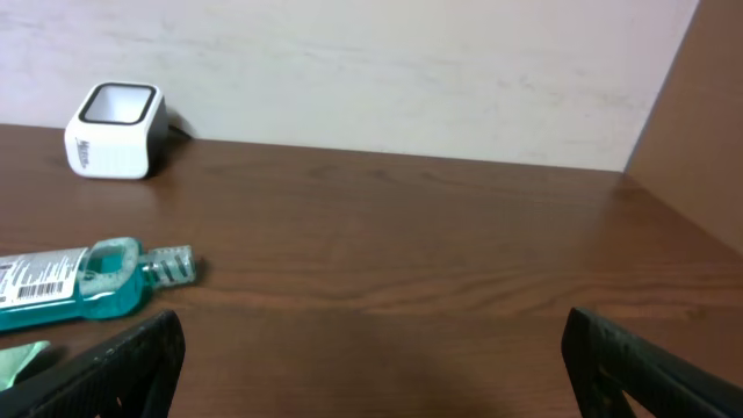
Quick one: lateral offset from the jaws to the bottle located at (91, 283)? left by 7.7 in
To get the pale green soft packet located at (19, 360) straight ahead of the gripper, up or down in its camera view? down
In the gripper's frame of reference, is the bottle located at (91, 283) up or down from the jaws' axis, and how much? down by 3.4 in
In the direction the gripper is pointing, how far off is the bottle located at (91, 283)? 5.6 in
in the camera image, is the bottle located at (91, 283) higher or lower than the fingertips higher
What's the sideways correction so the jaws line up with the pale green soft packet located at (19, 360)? left by 8.3 in
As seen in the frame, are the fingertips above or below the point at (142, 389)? above
